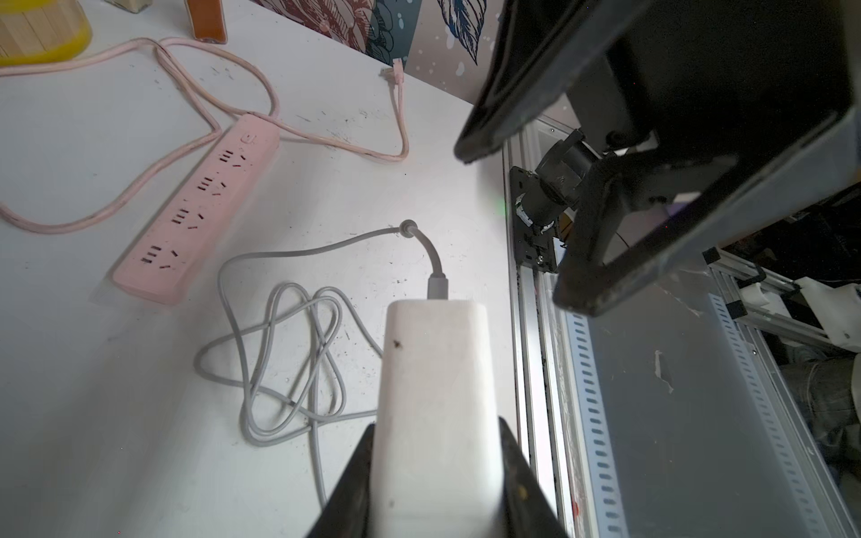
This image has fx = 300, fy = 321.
direction to move the pink power strip located at (157, 271) to reach the white charger cube located at (437, 453), left or right: right
The answer for where the pink power strip located at (157, 271) is vertically in the image relative to the white charger cube located at (437, 453) is up.
the depth move for the pink power strip located at (157, 271) to reach the white charger cube located at (437, 453), relative to the camera, is closer
